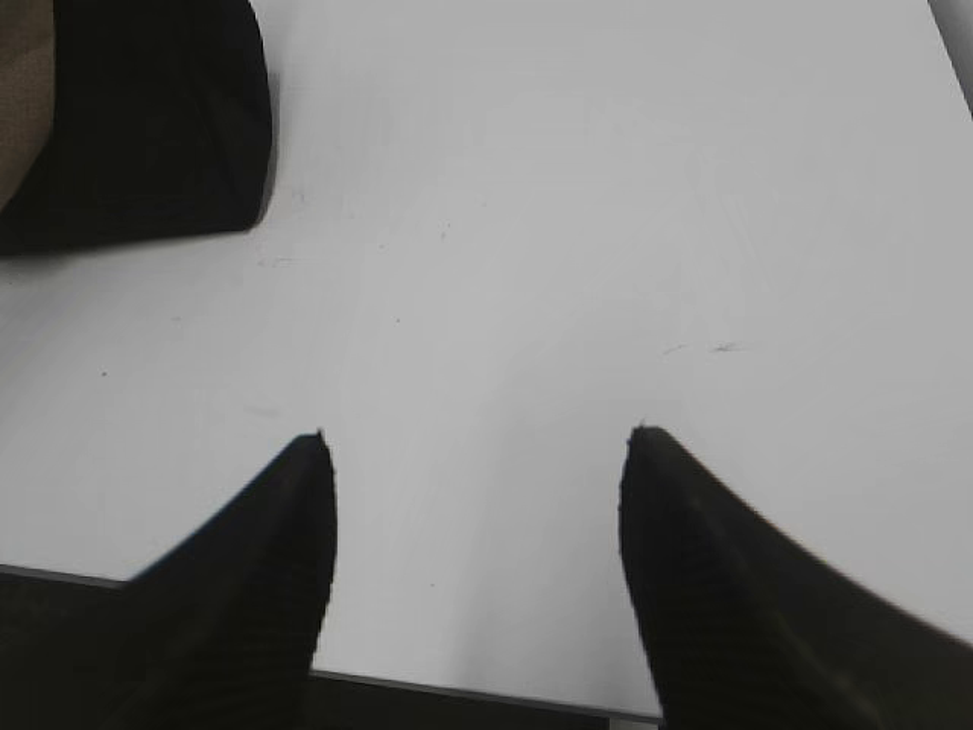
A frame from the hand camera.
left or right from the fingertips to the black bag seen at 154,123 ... Left.
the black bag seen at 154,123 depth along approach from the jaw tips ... 298mm.
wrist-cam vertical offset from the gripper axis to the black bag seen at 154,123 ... 14mm up.
